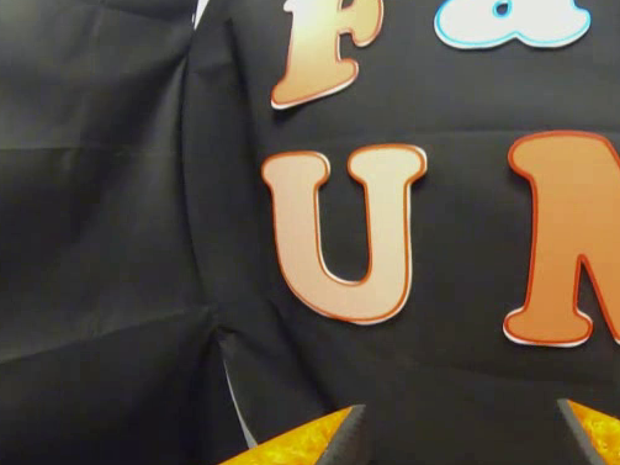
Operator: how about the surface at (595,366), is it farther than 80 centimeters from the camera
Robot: No.
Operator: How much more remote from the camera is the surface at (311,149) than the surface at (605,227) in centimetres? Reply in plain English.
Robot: Looks like 29 centimeters.
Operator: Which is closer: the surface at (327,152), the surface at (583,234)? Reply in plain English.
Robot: The surface at (583,234) is in front.
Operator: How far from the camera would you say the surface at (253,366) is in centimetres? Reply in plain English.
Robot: It's 93 centimeters away.
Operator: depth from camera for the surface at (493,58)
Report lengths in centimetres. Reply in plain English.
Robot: Close to 45 centimeters.
